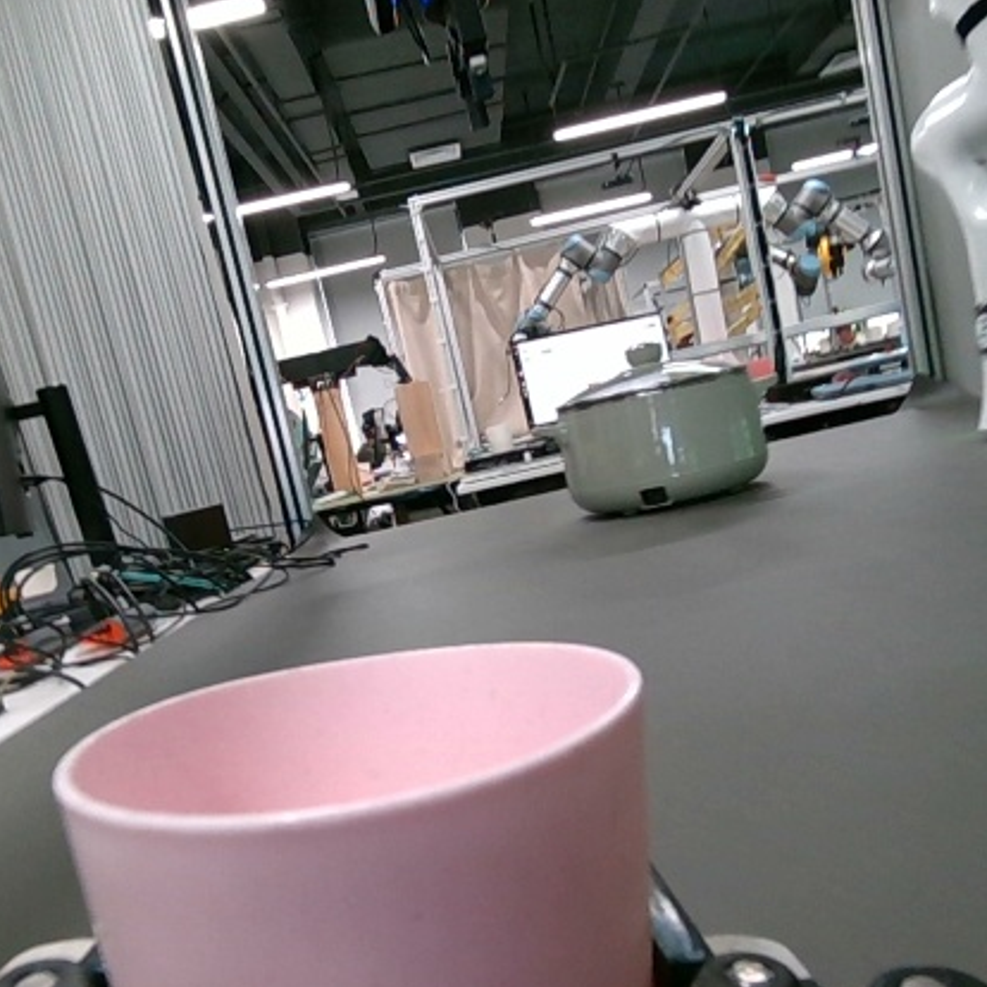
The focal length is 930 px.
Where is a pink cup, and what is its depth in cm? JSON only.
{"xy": [363, 873], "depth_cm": 8.5}
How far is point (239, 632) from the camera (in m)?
0.90
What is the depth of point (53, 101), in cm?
269.9
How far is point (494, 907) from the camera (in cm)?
8.9
